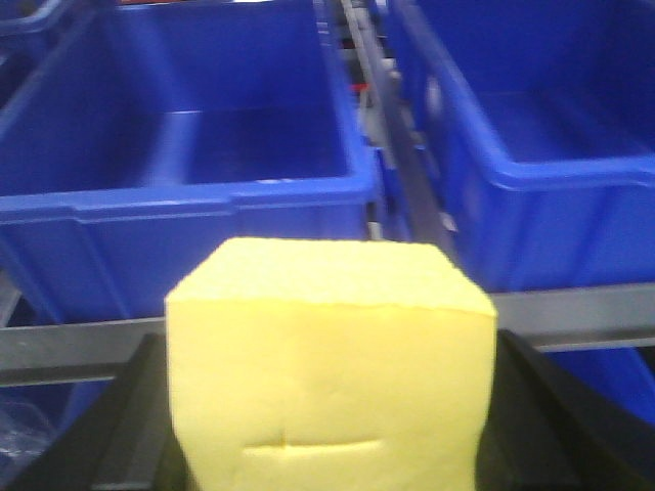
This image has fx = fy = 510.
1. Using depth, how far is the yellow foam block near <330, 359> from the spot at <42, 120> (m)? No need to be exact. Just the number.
0.58
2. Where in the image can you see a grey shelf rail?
<573, 312>
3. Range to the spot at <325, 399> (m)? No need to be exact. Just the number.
0.08
